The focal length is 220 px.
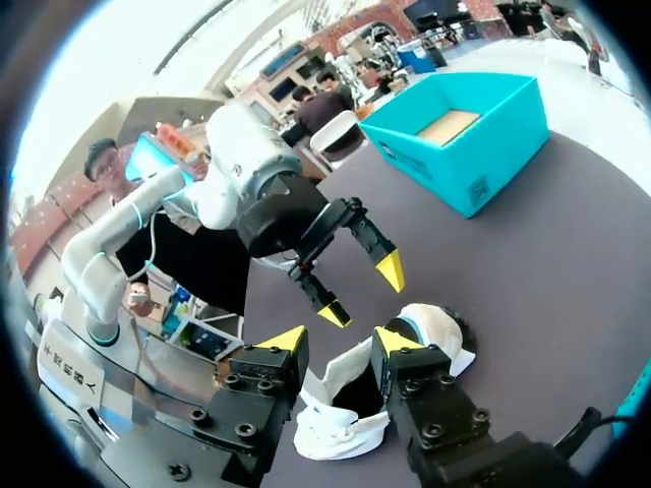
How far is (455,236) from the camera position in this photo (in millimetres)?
314

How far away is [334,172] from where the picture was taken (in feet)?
2.616

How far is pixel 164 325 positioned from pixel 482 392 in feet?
7.839

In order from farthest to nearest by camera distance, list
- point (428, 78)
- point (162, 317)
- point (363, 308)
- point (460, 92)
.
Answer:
1. point (162, 317)
2. point (428, 78)
3. point (460, 92)
4. point (363, 308)

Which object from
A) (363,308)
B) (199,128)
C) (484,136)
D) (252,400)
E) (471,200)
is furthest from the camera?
(199,128)

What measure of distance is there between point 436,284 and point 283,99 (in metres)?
6.718

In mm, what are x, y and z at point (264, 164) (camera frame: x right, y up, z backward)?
(-88, 100, -225)

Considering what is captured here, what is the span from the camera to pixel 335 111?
1.516 meters

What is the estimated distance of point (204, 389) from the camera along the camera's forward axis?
1.712m

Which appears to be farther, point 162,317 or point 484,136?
point 162,317

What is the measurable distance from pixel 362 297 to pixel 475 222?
236mm

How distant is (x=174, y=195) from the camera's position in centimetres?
47.8

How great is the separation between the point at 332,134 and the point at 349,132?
174mm

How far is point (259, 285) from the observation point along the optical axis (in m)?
0.676

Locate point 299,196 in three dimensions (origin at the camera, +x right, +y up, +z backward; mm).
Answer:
(-44, 56, -219)

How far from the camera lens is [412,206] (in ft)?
1.365

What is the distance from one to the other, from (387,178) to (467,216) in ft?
0.900

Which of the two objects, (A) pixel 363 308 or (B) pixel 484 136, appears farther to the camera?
(A) pixel 363 308

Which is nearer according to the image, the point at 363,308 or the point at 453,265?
the point at 453,265

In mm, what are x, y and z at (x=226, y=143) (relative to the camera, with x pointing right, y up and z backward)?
(-159, 147, -240)

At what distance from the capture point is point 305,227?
22.9 centimetres

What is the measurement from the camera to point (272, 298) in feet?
1.894

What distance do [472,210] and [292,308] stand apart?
43.3 centimetres
